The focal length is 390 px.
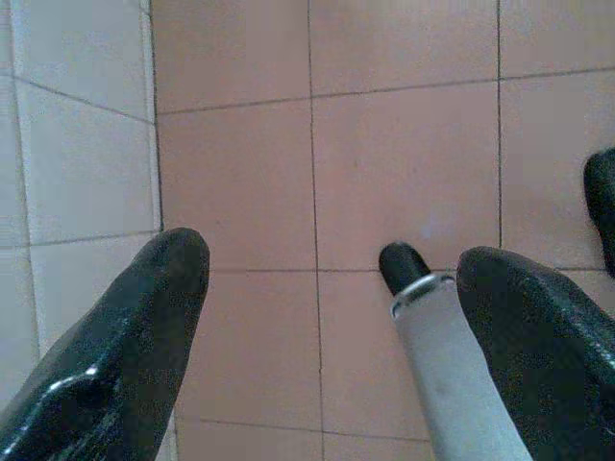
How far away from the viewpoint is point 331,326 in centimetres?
67.2

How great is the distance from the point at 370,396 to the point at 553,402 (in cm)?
65.3

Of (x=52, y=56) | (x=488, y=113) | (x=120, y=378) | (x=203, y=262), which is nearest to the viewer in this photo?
(x=120, y=378)

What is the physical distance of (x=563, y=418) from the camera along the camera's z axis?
65 mm

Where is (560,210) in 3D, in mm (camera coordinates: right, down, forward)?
(372, -30, 578)

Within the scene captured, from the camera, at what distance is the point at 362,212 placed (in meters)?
0.644

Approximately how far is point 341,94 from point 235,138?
19.6cm

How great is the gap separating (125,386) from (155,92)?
2.432 ft

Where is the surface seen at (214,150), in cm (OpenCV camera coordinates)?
(-16.9, -14.3, 69.1)

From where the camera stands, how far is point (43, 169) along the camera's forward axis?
0.473m

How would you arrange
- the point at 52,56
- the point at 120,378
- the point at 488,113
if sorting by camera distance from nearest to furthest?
1. the point at 120,378
2. the point at 52,56
3. the point at 488,113

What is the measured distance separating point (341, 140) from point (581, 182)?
0.362 metres

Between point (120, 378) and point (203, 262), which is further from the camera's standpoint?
point (203, 262)

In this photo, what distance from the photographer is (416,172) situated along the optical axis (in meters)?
0.619

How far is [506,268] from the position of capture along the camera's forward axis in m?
0.081

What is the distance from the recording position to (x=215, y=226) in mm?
702

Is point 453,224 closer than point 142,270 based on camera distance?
No

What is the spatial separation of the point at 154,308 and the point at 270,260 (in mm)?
620

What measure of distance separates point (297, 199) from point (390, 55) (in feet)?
0.896

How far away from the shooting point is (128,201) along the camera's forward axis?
24.66 inches

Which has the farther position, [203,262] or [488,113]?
[488,113]

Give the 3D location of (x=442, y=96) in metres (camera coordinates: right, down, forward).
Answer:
(0.204, -0.208, 0.601)

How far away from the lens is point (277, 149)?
66.5 cm
